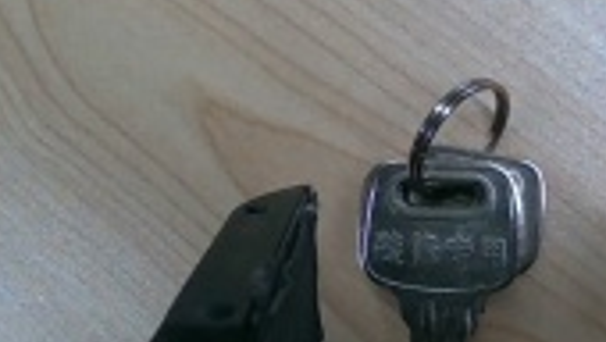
Comparing the spot at x=561, y=126 with the spot at x=23, y=12, the object at greater depth is the spot at x=23, y=12.
Comparing the spot at x=265, y=26 with the spot at x=297, y=268, the object at greater depth is the spot at x=265, y=26.
Comparing the spot at x=130, y=37 with the spot at x=401, y=197, the object at greater depth is the spot at x=130, y=37.
